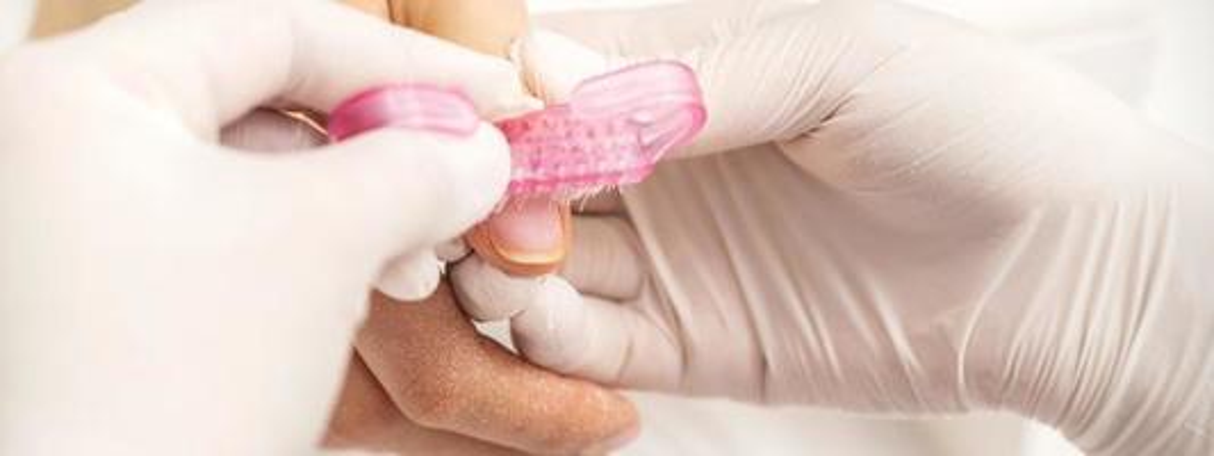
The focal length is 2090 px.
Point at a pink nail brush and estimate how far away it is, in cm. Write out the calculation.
Pixel: (561, 131)
Opposite edges: (329, 126), (702, 126)
Size in the image = 702 - 329 = 373 px
Physical size ≈ 6.8 cm
Distance from the camera = focal length * physical size / size in the image = 2090 * 6.8 / 373 = 38.1 cm
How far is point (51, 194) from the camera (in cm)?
31.9
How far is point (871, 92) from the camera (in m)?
0.441
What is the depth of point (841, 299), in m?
0.495
